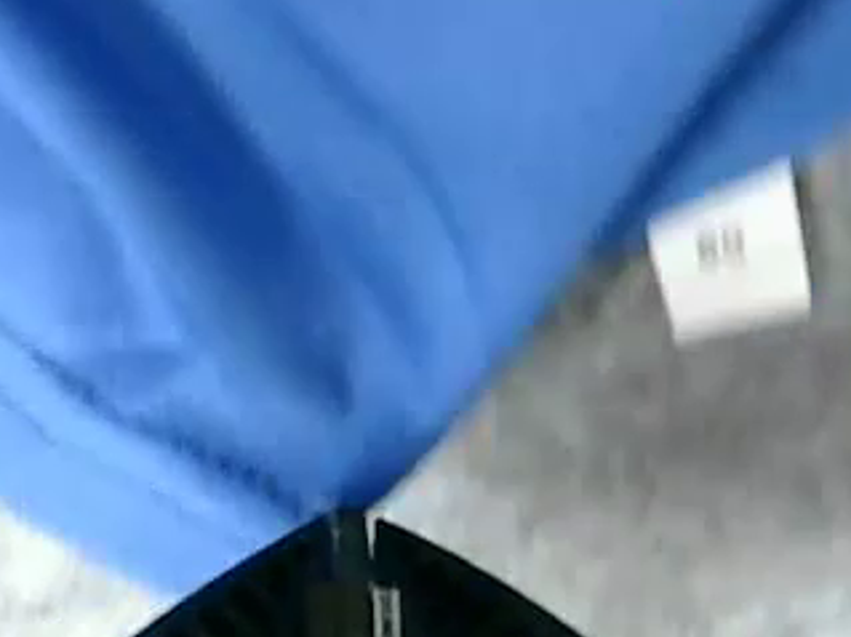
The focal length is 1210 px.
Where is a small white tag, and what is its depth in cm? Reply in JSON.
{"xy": [729, 246], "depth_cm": 13.7}
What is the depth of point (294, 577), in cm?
12.0
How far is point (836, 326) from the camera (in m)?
0.145
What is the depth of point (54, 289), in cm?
12.8
